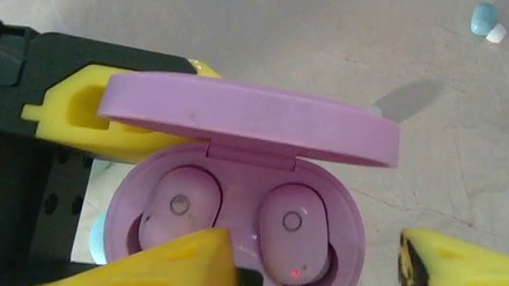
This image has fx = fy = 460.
gripper close to the pink earbud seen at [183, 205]: should it move right or left to back off?
Options: left | right
Answer: right
If we drive the gripper forward 0.7 inches, do the fingertips go past the point where they'd be even with the pink earbud?
Options: Yes | No
Answer: Yes
